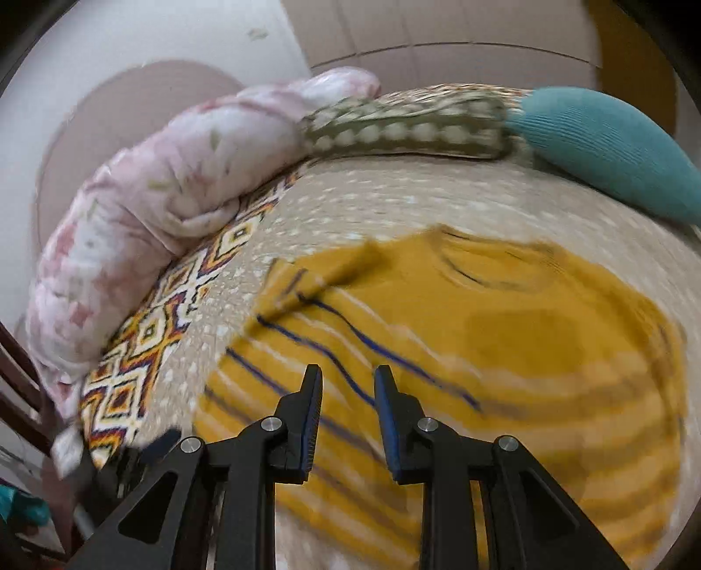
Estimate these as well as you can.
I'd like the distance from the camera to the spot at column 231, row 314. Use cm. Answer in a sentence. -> From the lens, the spot at column 231, row 314 is about 30.4 centimeters away.
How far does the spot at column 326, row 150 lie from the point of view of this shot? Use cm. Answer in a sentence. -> Measured from the camera, the spot at column 326, row 150 is 49.4 centimeters away.
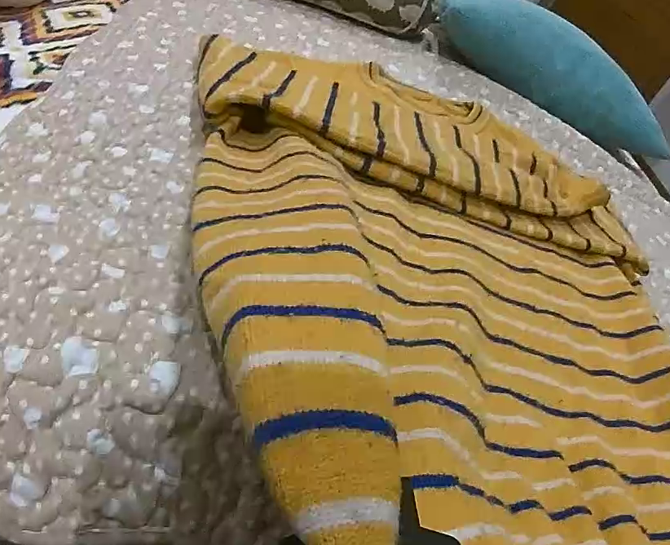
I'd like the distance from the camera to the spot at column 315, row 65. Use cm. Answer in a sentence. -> From the lens, the spot at column 315, row 65 is about 47.1 centimeters away.
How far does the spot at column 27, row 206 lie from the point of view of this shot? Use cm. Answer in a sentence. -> Measured from the camera, the spot at column 27, row 206 is 23.6 centimeters away.
